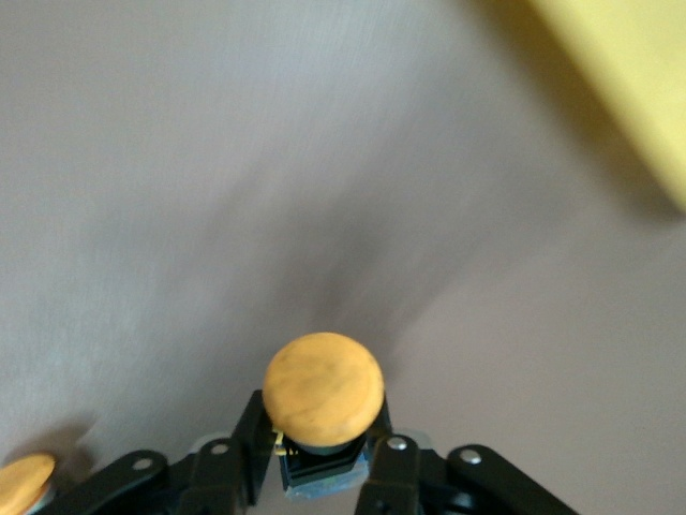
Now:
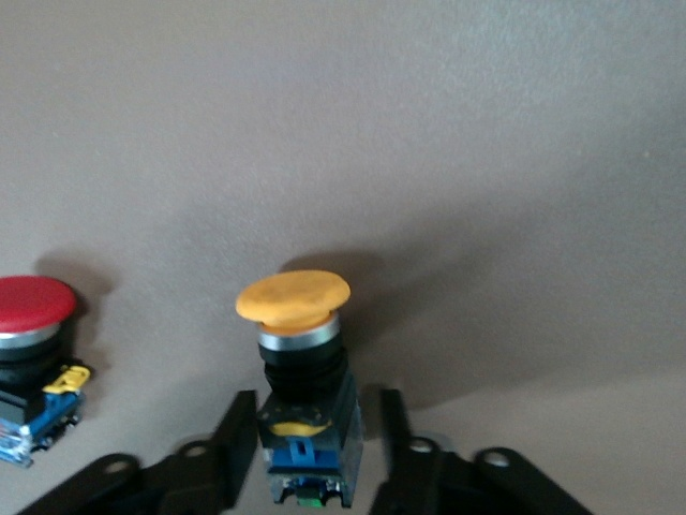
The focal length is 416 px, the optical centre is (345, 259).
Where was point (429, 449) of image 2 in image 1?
on the gripper
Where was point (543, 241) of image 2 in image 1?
[186, 387]
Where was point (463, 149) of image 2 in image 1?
[105, 348]
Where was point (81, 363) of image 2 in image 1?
out of view
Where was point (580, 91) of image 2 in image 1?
[164, 296]
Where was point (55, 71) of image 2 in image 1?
out of view
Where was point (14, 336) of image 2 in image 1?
out of view
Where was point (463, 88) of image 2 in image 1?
[86, 311]
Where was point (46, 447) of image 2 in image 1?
out of view
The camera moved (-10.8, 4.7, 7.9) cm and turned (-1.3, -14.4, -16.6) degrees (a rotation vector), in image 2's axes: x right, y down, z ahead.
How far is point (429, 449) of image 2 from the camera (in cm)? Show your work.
In image 1: it moves with the camera, so can't triangulate
Estimated depth ~ 11.3 cm
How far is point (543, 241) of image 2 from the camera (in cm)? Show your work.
In image 1: (186, 387)
Lens distortion: small
With the camera's turn undone = (186, 387) rotated by (1.3, 14.4, 16.6) degrees = (271, 336)
Disparity in x = 271 - 543 = -272 px
Pixels from centre = 271 - 345 = -74 px
Depth = (focal length * move right - pixels from centre * move ahead) / disparity = (416 * (-10.8) - (-74) * 7.9) / (-272) = (-4492.8 - (-584.6)) / (-272) = -3908.2 / (-272) = 14.4 cm
